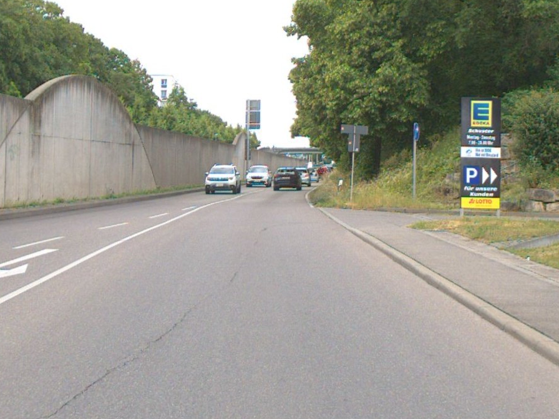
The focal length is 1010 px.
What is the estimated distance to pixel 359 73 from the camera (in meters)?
42.2

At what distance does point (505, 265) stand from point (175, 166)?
46.7m

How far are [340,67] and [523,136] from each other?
31.2ft

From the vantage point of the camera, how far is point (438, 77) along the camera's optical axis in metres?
44.4

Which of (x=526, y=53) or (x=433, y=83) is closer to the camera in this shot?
(x=526, y=53)

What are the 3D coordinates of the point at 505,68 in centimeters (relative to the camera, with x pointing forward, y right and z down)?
(4258, 946, -564)

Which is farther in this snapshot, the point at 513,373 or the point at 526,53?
the point at 526,53

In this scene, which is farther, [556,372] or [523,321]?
[523,321]

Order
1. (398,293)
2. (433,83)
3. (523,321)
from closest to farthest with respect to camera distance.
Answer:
(523,321)
(398,293)
(433,83)

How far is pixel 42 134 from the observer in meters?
33.3

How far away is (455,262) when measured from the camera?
14726 mm

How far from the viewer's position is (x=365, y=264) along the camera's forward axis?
1541cm

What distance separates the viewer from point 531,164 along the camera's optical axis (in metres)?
34.9

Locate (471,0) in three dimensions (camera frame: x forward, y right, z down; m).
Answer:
(40.84, 7.79, -8.09)

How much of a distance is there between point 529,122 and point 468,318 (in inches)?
1015

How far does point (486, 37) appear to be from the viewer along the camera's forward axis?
1602 inches

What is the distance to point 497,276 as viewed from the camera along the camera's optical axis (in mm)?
12944

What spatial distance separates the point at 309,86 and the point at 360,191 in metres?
6.57

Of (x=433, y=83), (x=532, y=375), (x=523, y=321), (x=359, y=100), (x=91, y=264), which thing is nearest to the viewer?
(x=532, y=375)

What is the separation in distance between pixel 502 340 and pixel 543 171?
26.3m

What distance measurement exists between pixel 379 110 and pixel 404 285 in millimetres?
29214

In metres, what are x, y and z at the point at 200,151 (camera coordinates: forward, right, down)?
(70.71, -5.54, -3.92)

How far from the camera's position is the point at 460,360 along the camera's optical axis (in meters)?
8.04
